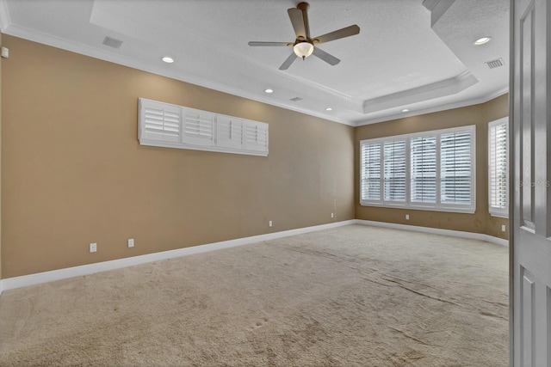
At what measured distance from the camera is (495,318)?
236 centimetres

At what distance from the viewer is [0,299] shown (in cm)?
276

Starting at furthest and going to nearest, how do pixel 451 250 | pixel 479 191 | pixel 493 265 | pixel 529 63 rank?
pixel 479 191
pixel 451 250
pixel 493 265
pixel 529 63

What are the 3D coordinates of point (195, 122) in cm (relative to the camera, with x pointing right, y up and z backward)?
(-137, 104, -458)

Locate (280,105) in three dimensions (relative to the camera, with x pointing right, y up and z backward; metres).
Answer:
(0.11, 1.75, -5.98)

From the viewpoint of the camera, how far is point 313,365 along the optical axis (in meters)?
1.75

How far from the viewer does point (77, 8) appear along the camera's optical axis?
109 inches

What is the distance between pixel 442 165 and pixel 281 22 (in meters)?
5.07

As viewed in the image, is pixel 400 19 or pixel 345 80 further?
pixel 345 80

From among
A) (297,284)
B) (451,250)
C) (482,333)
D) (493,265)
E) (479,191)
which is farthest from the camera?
(479,191)

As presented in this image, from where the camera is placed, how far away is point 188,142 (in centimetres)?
448

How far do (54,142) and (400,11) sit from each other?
4.45 meters

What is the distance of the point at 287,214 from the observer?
20.1ft

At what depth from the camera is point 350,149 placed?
25.7 feet

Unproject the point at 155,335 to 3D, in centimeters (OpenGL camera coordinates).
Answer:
(-94, -120, -211)

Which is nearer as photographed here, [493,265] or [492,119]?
[493,265]

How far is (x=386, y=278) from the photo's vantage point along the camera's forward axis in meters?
3.35

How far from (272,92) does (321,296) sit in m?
3.97

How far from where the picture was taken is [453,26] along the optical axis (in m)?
3.08

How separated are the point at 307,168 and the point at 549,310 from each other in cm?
562

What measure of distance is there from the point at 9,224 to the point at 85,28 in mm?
2405

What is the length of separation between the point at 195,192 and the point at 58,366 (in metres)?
3.03
